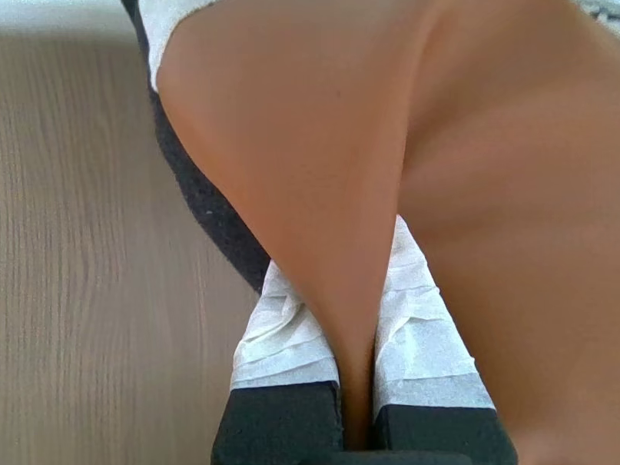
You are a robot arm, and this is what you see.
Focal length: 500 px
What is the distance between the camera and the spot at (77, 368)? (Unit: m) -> The spot at (77, 368) sits about 0.505 metres away.
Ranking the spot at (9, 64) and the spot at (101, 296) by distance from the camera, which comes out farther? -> The spot at (101, 296), by depth.
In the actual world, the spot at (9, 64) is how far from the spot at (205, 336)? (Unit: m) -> 0.332 metres or so.
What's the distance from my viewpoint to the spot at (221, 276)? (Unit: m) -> Roughly 0.571 metres.
